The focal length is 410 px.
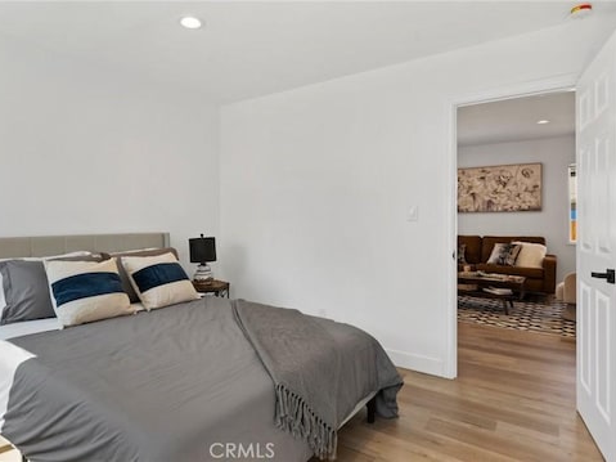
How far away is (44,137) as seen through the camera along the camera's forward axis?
2858 millimetres

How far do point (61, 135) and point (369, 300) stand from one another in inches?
110

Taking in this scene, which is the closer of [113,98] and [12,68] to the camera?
[12,68]

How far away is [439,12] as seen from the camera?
2.59 m

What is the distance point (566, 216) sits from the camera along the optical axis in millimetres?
6513

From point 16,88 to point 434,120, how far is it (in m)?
3.05

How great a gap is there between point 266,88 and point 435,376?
9.55ft

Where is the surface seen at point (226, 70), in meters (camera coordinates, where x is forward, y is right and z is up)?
(3.44, -0.69, 1.37)

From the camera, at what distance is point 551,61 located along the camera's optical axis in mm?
2840

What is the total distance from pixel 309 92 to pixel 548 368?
3061 mm

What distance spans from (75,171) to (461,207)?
6095 mm

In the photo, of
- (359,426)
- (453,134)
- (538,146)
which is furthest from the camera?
(538,146)

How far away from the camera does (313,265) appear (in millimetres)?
3892

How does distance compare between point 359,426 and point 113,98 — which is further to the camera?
point 113,98

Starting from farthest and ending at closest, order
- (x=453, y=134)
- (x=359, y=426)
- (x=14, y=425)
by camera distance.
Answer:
(x=453, y=134)
(x=359, y=426)
(x=14, y=425)

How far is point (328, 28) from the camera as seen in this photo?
9.07ft

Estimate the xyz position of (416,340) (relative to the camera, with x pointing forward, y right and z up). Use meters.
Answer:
(3.35, 0.85, -0.87)

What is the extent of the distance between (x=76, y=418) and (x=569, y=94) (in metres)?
5.06

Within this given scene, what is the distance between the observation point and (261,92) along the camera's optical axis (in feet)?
13.2

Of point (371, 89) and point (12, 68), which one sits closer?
point (12, 68)

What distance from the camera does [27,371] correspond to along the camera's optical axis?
1693mm

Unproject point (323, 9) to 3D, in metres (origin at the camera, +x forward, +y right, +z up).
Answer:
(2.51, 0.09, 1.34)

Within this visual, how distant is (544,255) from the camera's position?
616cm
